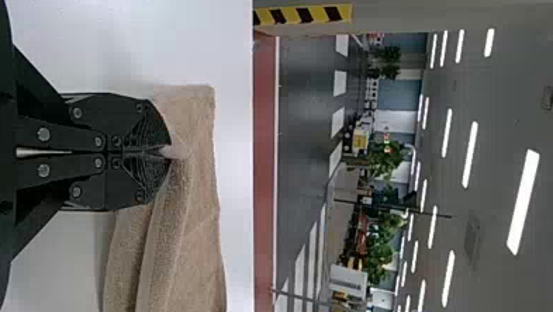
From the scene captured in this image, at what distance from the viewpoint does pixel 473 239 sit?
5.215m

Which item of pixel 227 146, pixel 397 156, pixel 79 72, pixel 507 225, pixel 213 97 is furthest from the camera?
pixel 397 156

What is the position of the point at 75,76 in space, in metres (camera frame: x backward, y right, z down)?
(-0.278, -0.188, -0.074)

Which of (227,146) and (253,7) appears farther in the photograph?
(253,7)

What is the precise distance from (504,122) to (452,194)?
2937 mm

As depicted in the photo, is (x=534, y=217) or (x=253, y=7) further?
(x=534, y=217)

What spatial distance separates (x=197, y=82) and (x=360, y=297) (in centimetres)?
781.7

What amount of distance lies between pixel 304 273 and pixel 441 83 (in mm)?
7601

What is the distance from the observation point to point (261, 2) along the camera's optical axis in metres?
2.055

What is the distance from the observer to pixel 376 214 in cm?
1324.6

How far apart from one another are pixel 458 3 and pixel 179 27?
1.874 meters

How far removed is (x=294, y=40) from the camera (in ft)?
11.879

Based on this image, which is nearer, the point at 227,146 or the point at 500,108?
the point at 227,146

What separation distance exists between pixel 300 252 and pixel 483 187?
123.93 inches

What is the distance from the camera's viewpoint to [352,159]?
8.739 metres

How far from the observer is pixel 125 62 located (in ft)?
1.077

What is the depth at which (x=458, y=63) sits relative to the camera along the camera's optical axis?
293.32 inches

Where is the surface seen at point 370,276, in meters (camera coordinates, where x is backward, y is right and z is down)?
(-9.814, 3.011, 3.854)

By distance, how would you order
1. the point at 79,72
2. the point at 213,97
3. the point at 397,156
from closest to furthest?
the point at 79,72 < the point at 213,97 < the point at 397,156

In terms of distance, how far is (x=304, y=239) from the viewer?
5.094 meters

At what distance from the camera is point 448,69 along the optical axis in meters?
8.638

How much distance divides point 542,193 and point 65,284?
4.188m

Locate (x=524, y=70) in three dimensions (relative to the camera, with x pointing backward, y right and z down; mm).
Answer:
(-3905, 3174, -1093)
